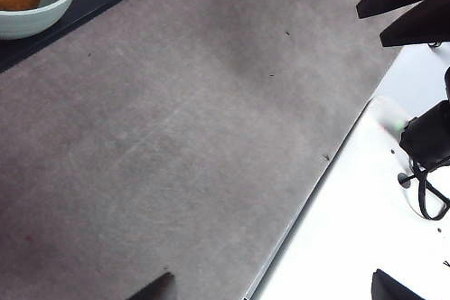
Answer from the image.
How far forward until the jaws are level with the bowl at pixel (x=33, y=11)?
about 20.3 centimeters
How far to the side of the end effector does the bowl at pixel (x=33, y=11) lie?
16.7 centimeters left
